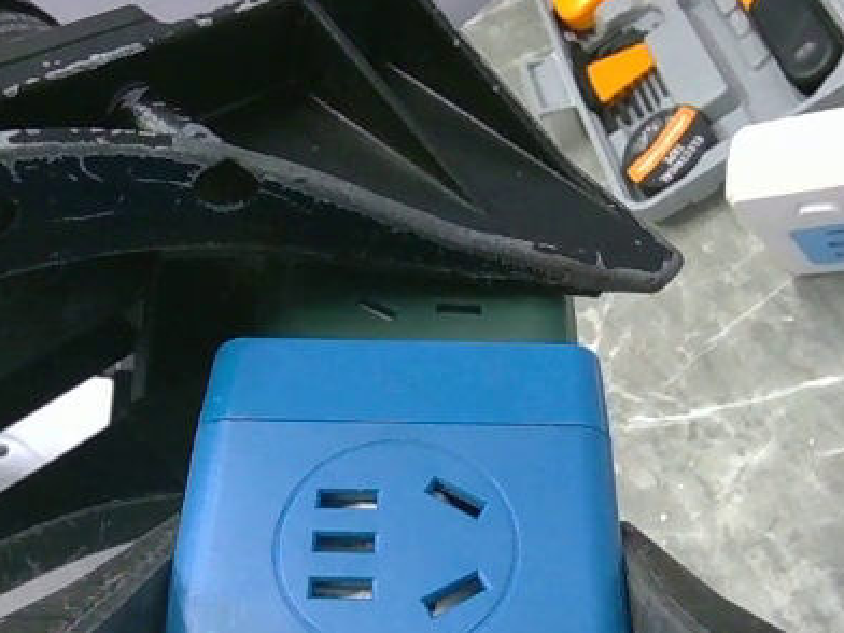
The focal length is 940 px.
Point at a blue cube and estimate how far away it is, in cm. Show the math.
Pixel: (395, 629)
Endpoints: (172, 583), (622, 588)
Size in the image = √((622 − 172)² + (588 − 583)²) = 450 px
True size ≈ 5.4 cm
Depth = focal length × true size / size in the image = 940 × 5.4 / 450 = 11.3 cm
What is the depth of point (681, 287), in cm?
43.3
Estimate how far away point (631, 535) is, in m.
0.13
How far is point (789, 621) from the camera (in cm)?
35.7
